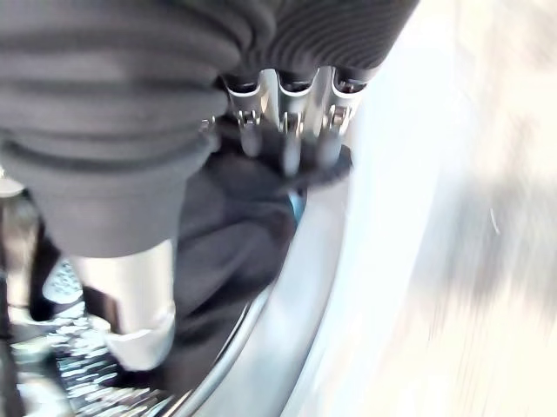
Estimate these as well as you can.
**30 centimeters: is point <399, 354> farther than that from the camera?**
no

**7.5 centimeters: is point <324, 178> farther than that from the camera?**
yes

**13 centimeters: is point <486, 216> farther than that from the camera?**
yes

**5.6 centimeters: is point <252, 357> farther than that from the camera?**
yes

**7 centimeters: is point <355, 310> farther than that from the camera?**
yes

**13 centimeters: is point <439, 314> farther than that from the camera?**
yes

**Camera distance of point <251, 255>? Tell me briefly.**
Point <251, 255> appears at a camera distance of 9.4 centimeters.

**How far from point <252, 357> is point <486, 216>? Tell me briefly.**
The straight-line distance between point <486, 216> and point <252, 357> is 17.2 centimeters.

